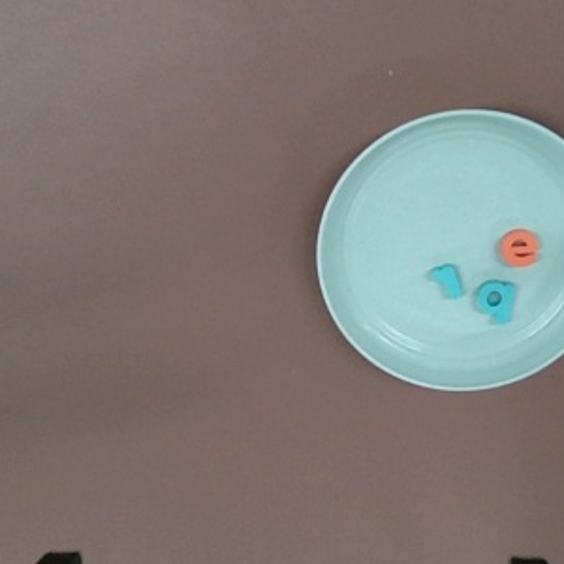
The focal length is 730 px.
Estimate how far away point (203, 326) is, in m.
0.548
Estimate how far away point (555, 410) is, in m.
0.553
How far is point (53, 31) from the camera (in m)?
0.474
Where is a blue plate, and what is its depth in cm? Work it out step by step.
Location: (431, 198)
Edges: (467, 111), (467, 390)
Apparent size = 390 - 111 = 279 px
Actual size ~ 19.5 cm
Distance = focal length * actual size / apparent size = 730 * 19.5 / 279 = 51.0 cm
